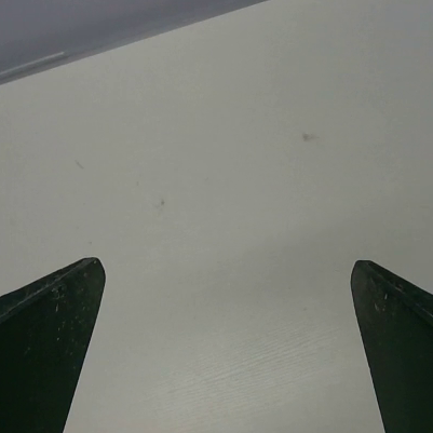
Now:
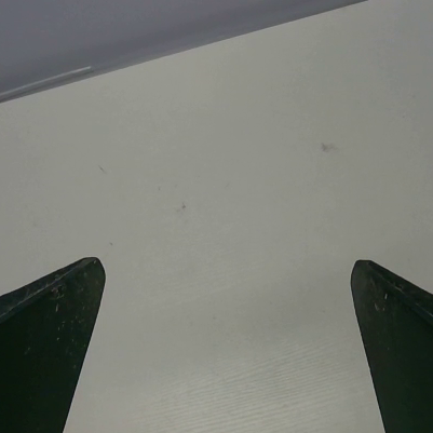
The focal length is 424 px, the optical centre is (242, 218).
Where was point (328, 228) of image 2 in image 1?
[310, 222]
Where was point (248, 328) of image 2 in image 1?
[230, 327]
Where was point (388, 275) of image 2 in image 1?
on the gripper
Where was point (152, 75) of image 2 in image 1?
[129, 60]
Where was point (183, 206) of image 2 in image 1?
[162, 202]
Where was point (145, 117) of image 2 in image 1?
[122, 106]
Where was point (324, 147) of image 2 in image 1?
[306, 136]
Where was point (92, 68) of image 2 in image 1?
[66, 54]
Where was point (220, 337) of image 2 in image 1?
[202, 336]
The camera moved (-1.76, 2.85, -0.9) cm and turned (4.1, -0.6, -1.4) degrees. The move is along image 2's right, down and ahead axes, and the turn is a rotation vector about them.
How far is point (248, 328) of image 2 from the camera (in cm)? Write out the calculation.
Same point in image 1: (230, 327)
Lens distortion: small
With the camera's turn undone = (230, 327) rotated by (-4.1, 0.6, 1.4) degrees = (231, 360)
Shift in y = 360 - 328 = 32 px
Pixels from centre = 360 - 218 = 142 px
Depth = (focal length * move down - pixels from centre * move ahead) / shift = (424 * 2.85 - 142 * (-0.9)) / 32 = (1208.4 - (-127.8)) / 32 = 1336.2 / 32 = 41.8 cm
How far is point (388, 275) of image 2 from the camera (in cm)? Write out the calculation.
Same point in image 1: it moves with the camera, so can't triangulate
Estimated depth ~ 12.2 cm
